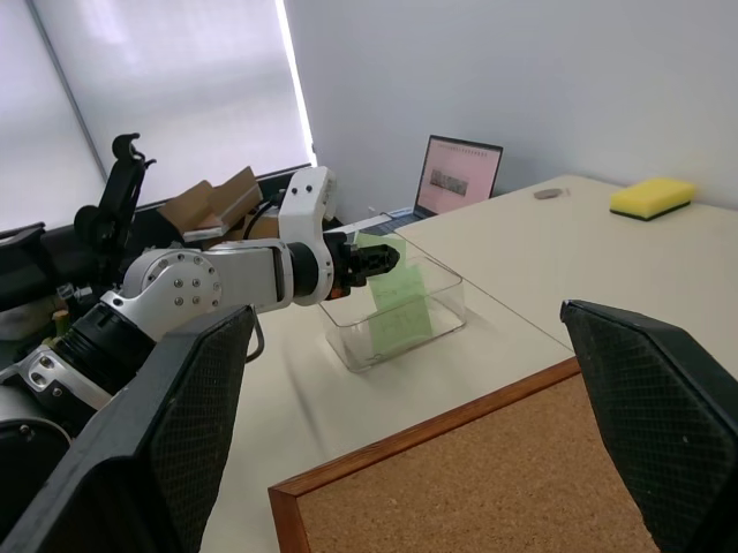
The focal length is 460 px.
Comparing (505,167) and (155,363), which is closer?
(155,363)

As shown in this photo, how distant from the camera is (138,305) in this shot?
0.897 ft

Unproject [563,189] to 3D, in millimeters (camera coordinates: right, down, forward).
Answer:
(364, -159, 822)

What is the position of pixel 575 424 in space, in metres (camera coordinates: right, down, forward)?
(0.157, 0.109, 0.332)

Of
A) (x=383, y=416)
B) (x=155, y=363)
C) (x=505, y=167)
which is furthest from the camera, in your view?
(x=505, y=167)

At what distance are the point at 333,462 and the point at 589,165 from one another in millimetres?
747

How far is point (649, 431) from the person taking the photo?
0.072 meters

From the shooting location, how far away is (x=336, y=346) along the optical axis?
478 millimetres

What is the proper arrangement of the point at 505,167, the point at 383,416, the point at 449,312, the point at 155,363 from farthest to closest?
1. the point at 505,167
2. the point at 449,312
3. the point at 383,416
4. the point at 155,363

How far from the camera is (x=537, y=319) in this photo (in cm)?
47.8

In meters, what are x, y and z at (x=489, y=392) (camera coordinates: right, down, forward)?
(0.109, 0.100, 0.392)

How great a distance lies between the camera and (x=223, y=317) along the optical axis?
0.288 ft

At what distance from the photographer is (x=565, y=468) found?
0.985ft

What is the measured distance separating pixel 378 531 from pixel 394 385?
5.99 inches

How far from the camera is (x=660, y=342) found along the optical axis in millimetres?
72

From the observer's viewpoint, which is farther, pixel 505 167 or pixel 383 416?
pixel 505 167

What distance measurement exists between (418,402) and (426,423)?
1.43 inches

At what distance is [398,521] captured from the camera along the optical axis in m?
0.289

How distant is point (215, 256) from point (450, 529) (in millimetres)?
232

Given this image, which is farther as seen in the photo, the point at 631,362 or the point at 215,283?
the point at 215,283

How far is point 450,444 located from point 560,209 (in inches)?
21.08

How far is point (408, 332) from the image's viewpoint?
0.471 metres

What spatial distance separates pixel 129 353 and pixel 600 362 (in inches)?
10.31
